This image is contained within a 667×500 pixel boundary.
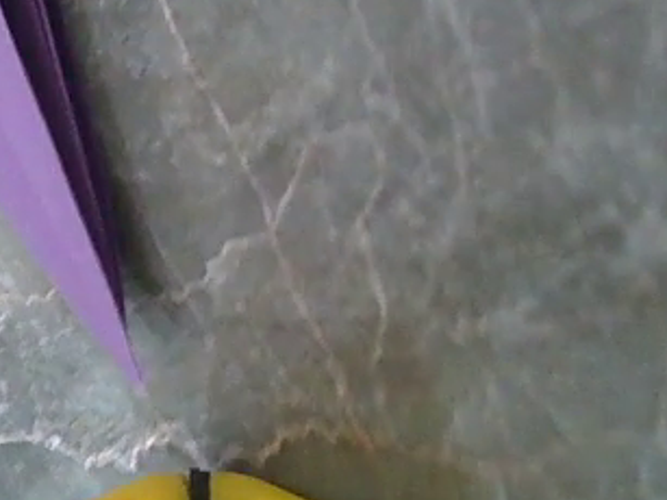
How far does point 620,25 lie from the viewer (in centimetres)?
5.1

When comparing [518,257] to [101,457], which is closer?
[518,257]

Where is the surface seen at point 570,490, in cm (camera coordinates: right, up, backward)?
(1.7, -1.7, -6.5)

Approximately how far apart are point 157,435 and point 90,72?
0.044 metres

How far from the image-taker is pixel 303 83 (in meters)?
0.067

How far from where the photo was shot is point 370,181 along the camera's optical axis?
6.7 cm

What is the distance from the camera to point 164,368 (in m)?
0.095

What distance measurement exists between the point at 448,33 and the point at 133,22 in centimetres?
3.4

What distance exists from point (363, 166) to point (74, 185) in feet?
0.131

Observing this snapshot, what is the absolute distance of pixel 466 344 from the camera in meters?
0.066

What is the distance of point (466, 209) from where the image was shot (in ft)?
0.203

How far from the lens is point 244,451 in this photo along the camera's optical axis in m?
0.090

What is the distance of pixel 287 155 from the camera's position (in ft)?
0.234

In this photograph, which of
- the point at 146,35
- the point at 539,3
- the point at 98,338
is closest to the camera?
the point at 539,3

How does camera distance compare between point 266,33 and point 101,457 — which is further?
point 101,457

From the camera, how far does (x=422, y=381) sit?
0.070 meters

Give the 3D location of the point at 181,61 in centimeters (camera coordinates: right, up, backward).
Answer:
(-1.4, 1.7, -7.6)

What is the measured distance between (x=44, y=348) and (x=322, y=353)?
5.4 cm

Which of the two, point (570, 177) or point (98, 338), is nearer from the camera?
point (570, 177)

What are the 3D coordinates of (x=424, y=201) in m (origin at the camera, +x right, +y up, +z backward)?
(0.007, 0.004, -0.064)

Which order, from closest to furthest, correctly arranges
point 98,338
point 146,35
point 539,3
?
1. point 539,3
2. point 146,35
3. point 98,338
